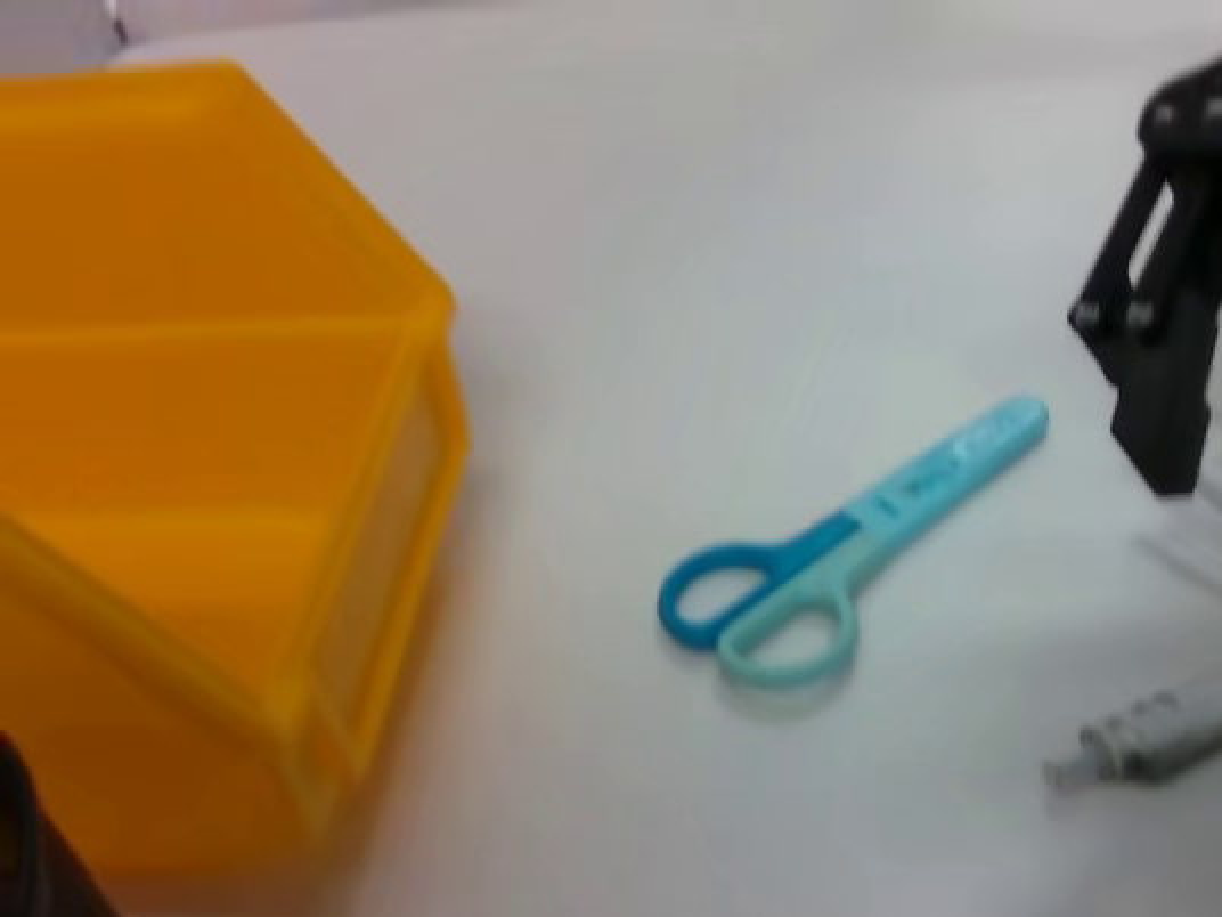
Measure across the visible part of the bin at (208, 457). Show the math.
True span ~ 17.7 cm
Edge pixels: (234, 67), (234, 893)
Span in the image = 893 - 67 = 826 px
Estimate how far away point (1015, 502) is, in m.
0.356
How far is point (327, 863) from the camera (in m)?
0.298
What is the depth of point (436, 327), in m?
0.332
